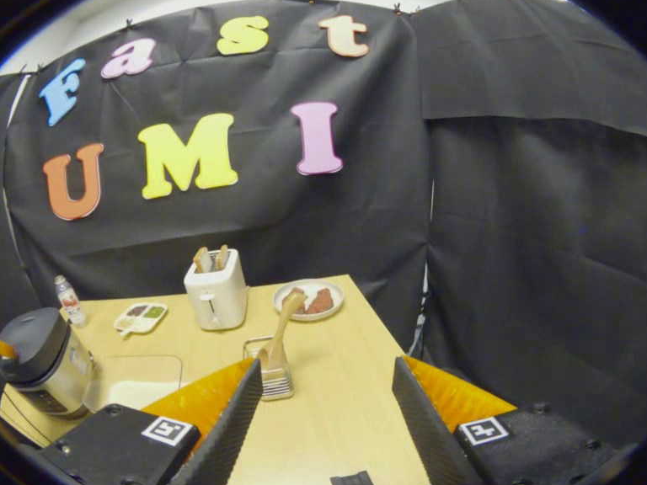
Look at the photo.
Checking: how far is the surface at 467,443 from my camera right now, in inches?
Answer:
2.0 inches
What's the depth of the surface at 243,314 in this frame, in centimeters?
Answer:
67.2 centimeters
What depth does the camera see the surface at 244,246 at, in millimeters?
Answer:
950 millimeters
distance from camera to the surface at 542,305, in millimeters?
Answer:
603 millimeters
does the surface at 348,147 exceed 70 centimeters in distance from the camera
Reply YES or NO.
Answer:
YES
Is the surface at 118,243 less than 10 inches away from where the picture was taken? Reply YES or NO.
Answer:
NO
